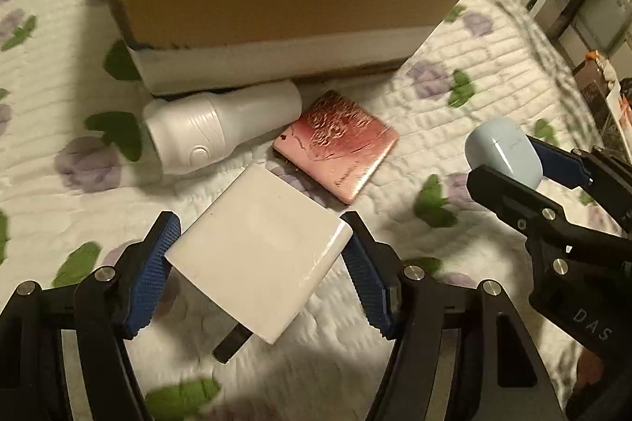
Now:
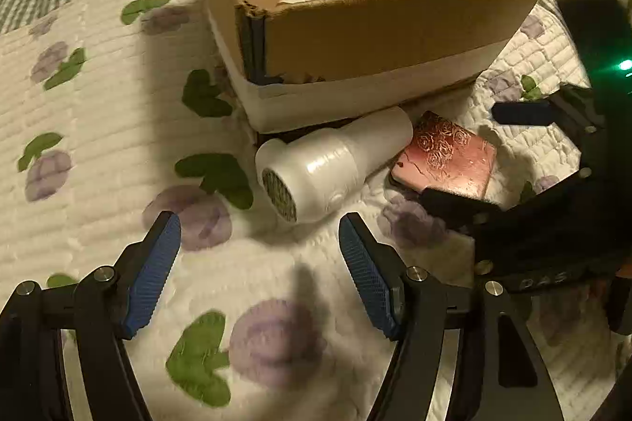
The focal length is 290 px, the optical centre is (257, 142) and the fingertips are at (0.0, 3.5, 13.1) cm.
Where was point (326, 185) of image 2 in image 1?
[188, 142]
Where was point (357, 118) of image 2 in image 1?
[242, 88]
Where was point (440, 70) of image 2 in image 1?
[335, 50]
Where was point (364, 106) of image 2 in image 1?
[246, 76]
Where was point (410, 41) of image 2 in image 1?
[285, 17]
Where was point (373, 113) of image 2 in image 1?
[260, 84]
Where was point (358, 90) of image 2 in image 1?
[234, 60]
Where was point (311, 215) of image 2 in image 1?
[175, 167]
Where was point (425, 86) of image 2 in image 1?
[319, 64]
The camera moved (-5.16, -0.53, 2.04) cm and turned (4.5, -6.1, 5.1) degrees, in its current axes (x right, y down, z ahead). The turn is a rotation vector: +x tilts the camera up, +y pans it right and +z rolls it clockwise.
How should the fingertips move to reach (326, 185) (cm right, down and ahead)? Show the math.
Match in image 1: (188, 142)
Lens distortion: small
Corrected for the turn = (188, 142) rotated by (-4.5, 6.1, -5.1) degrees = (221, 169)
Parallax in x = 221 - 326 = -105 px
Pixels from centre = 221 - 257 = -36 px
Depth = (focal length · move right - pixels from centre · move ahead) / parallax = (290 · (-5.16) - (-36) · 2.04) / (-105) = (-1496.4 - (-73.44)) / (-105) = -1422.96 / (-105) = 13.6 cm
Right of the camera = (x - centre x) · depth / focal length = (326 - 257) · 13.6 / 290 = 3.2 cm
Down from the camera = (y - centre y) · depth / focal length = (185 - 142) · 13.6 / 290 = 2.0 cm
From the fingertips = (right, down, depth) - fingertips = (3.2, 2.0, 13.6) - (0.0, 3.5, 13.1) = (3.2, -1.5, 0.5) cm
Between the fingers? maybe
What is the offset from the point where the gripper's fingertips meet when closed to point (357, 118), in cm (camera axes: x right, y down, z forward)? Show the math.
Match in image 1: (242, 88)
Lens distortion: small
Corrected for the turn = (242, 88) rotated by (-4.5, 6.1, -5.1) degrees = (269, 111)
Parallax in x = 269 - 357 = -88 px
Pixels from centre = 269 - 257 = 12 px
Depth = (focal length · move right - pixels from centre · move ahead) / parallax = (290 · (-5.16) - 12 · 2.04) / (-88) = (-1496.4 - 24.48) / (-88) = -1520.88 / (-88) = 17.3 cm
Right of the camera ≈ 6.2 cm
Down from the camera ≈ -1.5 cm
From the fingertips = (right, down, depth) - fingertips = (6.2, -1.5, 17.3) - (0.0, 3.5, 13.1) = (6.2, -5.0, 4.2) cm
Between the fingers? no
